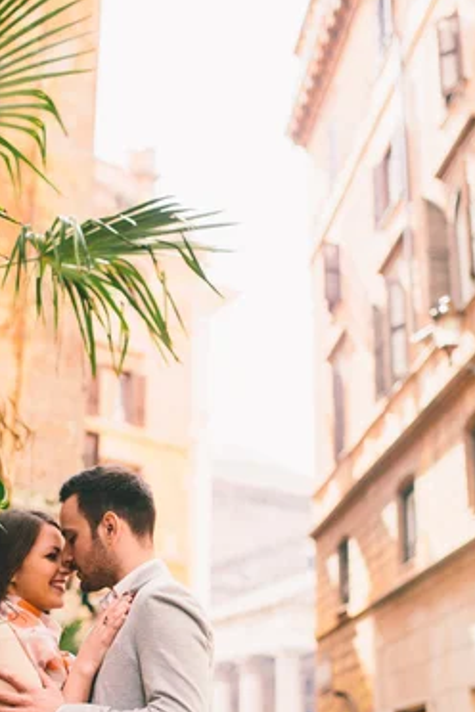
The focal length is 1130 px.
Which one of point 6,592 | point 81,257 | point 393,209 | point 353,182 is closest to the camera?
point 6,592

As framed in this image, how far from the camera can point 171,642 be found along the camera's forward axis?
252 cm

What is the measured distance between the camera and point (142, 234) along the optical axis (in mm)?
5485

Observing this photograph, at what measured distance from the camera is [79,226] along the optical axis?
5052mm

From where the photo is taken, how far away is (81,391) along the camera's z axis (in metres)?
13.8

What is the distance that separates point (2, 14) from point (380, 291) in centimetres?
1827

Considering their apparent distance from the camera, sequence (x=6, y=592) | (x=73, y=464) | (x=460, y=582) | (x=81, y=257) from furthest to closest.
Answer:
(x=460, y=582), (x=73, y=464), (x=81, y=257), (x=6, y=592)

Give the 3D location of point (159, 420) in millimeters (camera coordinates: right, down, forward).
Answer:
(-2308, 1908, 33421)

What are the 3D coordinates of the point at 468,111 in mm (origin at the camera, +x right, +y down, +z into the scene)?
(3604, -3805, 18091)

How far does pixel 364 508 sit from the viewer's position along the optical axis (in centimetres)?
2299

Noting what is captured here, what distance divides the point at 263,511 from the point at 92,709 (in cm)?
7333

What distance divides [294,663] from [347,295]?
25383mm

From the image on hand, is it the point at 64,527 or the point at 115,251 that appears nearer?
the point at 64,527

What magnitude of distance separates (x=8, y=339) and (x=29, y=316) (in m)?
0.39

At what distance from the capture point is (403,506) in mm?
20877

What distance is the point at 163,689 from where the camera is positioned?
2446mm

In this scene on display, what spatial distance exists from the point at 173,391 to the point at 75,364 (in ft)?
67.1

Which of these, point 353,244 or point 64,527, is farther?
point 353,244

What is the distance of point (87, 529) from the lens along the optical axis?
2837mm

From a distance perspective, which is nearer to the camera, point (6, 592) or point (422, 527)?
point (6, 592)

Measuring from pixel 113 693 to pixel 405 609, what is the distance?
18016mm

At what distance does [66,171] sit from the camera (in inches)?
577

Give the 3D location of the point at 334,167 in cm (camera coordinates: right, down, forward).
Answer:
(236, -461, 2814)
